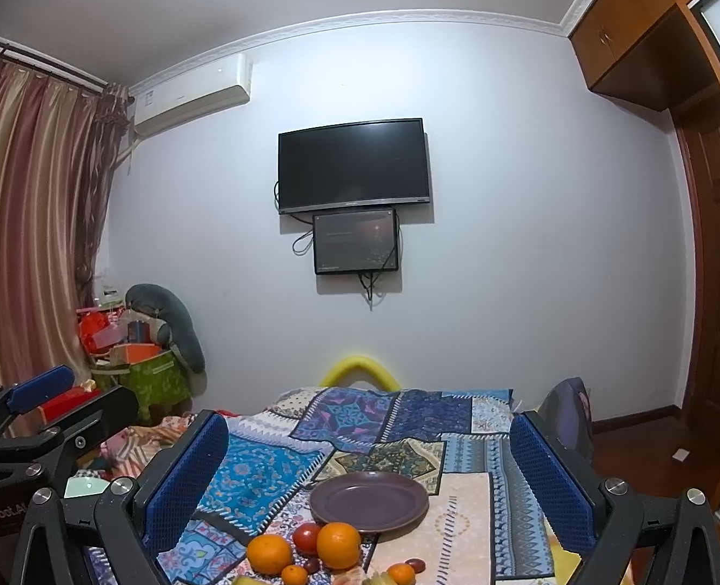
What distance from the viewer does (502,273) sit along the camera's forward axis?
1505 mm

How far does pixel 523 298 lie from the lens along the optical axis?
4.911ft

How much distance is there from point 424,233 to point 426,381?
71.8 cm

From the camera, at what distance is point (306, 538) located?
1.162ft

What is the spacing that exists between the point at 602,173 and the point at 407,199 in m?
1.129

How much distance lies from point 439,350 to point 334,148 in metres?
1.099

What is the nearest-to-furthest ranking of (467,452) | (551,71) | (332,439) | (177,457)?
1. (177,457)
2. (467,452)
3. (332,439)
4. (551,71)

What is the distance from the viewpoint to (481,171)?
1492 mm

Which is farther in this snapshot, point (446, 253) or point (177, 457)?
point (446, 253)

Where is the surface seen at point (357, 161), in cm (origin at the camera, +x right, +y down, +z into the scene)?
(-1.4, -62.2, 150.3)

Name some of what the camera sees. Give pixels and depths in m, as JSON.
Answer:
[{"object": "empty dark purple plate", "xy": [368, 500], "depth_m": 0.478}]

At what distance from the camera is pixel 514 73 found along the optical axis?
1426 mm

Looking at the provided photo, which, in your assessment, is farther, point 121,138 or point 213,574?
point 121,138

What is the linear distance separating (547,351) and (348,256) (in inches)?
43.37

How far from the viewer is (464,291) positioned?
153.5 cm

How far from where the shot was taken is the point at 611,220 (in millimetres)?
1403

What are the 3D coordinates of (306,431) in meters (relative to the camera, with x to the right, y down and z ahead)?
(-0.126, 0.319, 0.719)

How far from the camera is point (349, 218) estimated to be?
1.514 meters
